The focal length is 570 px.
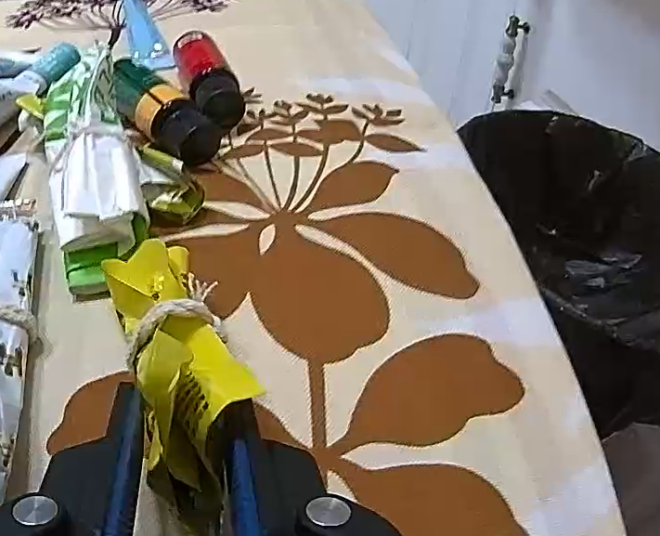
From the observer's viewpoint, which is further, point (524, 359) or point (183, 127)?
point (183, 127)

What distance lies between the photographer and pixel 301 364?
0.156 metres

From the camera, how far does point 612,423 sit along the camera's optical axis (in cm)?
35.7

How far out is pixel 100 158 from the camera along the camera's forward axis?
165mm

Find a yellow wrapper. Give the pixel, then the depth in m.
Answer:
(183, 359), 0.113 m

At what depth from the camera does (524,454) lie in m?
0.143

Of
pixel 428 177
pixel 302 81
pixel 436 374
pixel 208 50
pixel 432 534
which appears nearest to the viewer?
pixel 432 534

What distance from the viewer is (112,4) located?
36.7 centimetres

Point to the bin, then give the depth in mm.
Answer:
(611, 257), 506 mm

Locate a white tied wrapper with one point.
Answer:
(1, 350)

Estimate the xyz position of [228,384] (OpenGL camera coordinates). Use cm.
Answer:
(-1.9, -2.2, -10.7)

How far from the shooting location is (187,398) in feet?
0.347

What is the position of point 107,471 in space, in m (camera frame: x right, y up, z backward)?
(-0.034, -0.032, -0.081)

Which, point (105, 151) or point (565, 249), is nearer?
point (105, 151)

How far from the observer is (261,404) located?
145mm

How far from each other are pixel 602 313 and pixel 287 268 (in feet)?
1.207

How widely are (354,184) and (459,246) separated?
49mm

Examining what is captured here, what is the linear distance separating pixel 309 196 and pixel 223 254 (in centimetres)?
4.5

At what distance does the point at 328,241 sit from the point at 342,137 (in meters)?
0.070

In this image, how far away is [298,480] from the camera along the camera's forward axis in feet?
0.282
